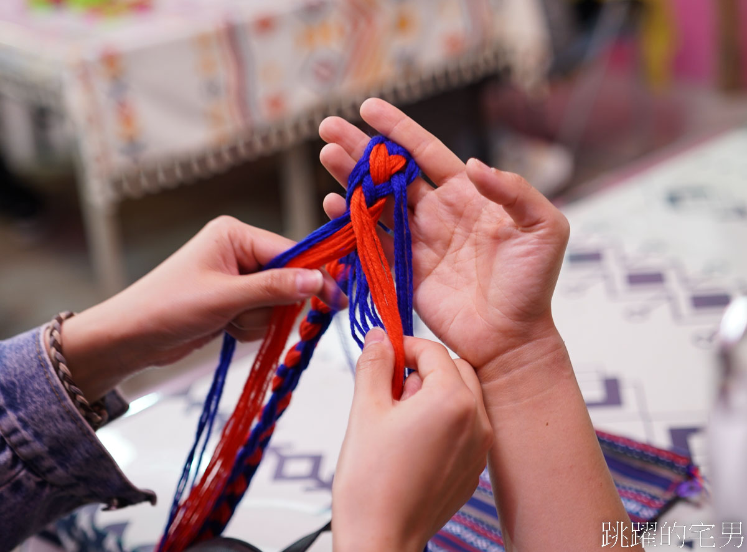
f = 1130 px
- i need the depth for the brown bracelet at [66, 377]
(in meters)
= 0.571
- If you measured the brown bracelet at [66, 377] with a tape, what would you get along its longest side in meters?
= 0.059
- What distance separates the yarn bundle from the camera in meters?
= 0.563
